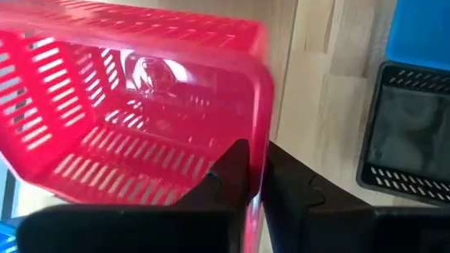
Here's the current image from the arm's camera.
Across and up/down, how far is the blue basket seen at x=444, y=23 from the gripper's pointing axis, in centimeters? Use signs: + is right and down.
+20.0, -4.1
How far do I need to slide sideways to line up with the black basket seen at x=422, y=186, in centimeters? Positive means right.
+17.9
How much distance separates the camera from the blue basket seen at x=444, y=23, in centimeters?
26.6
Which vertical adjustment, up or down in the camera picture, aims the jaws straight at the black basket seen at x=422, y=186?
down
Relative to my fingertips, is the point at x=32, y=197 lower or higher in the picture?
lower
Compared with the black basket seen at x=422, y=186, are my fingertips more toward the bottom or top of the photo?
top
